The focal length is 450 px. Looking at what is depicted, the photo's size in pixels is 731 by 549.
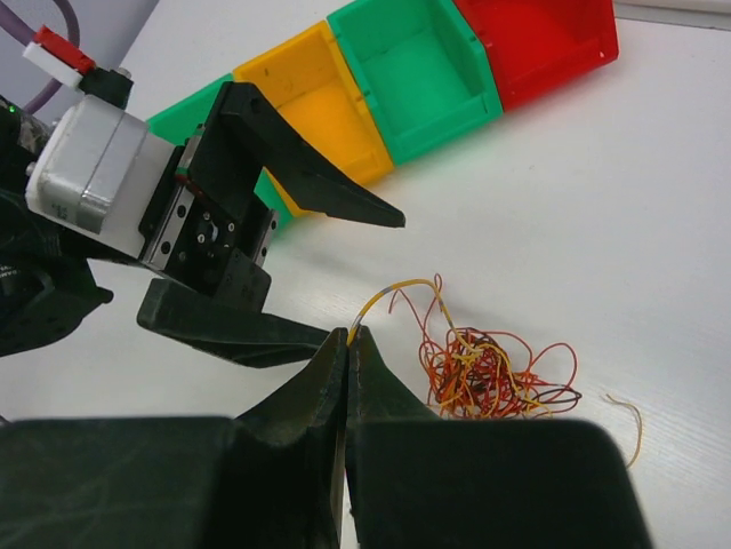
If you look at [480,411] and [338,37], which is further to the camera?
[338,37]

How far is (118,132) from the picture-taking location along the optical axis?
0.173m

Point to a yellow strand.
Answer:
(394, 288)

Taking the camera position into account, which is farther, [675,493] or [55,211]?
[675,493]

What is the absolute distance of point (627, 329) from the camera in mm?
385

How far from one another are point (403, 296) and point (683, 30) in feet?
1.274

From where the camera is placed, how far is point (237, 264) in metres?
0.264

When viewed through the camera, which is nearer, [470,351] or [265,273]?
[265,273]

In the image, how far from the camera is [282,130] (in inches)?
9.79

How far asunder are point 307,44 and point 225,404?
1.315 ft

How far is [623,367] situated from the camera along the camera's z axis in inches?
14.88

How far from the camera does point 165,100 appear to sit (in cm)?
63.8

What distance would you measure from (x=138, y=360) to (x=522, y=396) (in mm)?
421

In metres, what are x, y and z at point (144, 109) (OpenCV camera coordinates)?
(-0.322, -0.243, 0.645)

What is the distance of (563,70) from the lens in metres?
0.429

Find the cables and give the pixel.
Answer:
[491,378]

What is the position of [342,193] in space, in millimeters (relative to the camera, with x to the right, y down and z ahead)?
(-15, -50, 269)

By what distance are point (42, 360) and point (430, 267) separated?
0.498 meters

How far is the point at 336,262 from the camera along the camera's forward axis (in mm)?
485
